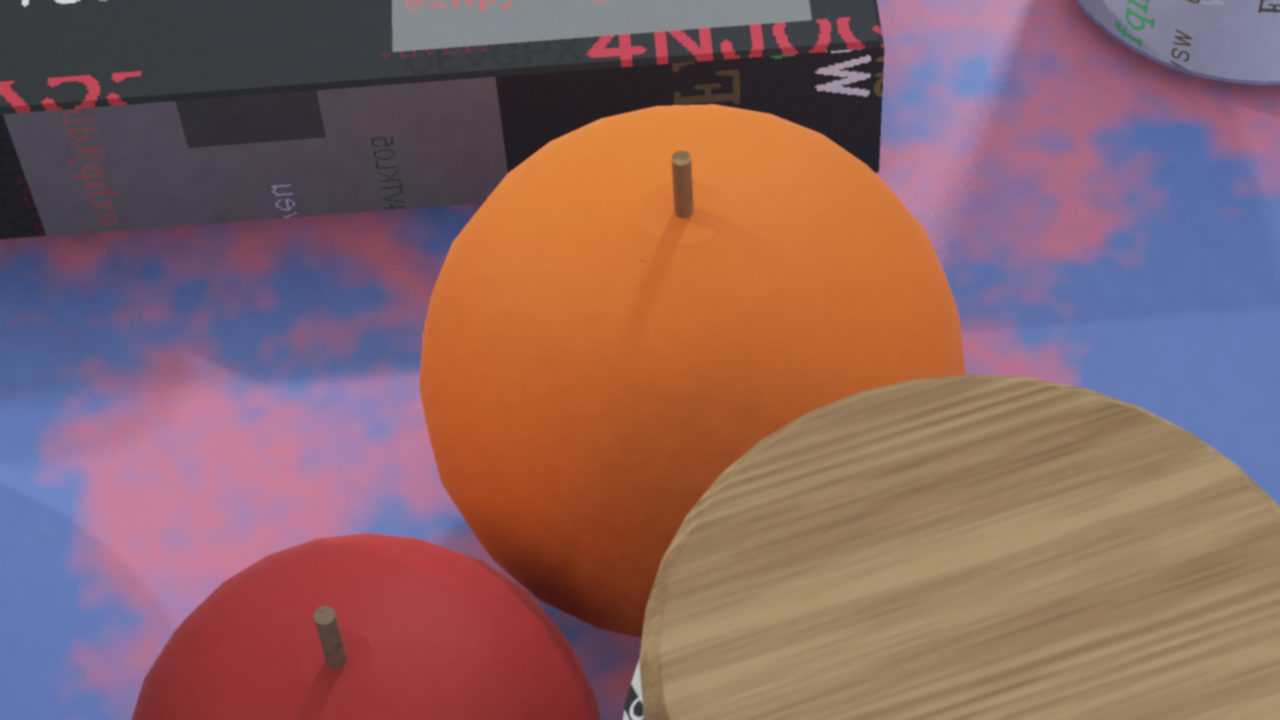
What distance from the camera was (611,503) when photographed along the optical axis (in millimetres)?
321

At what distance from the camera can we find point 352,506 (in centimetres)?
38.4

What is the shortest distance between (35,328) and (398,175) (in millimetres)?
63

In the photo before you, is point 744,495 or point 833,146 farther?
point 833,146

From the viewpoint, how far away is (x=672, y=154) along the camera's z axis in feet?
1.09

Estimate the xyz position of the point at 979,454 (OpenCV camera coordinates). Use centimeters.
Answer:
(3.2, 0.9, 24.3)

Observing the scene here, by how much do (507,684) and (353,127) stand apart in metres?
0.13

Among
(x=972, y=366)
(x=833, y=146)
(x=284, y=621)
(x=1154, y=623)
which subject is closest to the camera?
(x=1154, y=623)

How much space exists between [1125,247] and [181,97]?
0.496ft

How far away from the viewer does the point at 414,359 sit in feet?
1.31

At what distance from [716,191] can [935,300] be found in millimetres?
34

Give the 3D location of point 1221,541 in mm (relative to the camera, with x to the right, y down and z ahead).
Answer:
(54, 17, 236)

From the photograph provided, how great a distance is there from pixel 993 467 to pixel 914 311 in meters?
0.09

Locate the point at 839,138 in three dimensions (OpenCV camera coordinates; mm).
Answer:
(32, -36, 411)

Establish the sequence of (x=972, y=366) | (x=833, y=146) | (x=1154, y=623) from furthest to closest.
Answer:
(x=972, y=366)
(x=833, y=146)
(x=1154, y=623)

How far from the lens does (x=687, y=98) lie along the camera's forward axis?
0.40m

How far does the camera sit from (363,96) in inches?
15.62

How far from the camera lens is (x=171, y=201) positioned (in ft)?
1.36

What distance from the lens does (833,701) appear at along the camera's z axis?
0.748ft

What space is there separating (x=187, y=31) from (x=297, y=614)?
0.426 feet

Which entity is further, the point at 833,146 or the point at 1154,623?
the point at 833,146

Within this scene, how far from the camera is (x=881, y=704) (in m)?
0.23
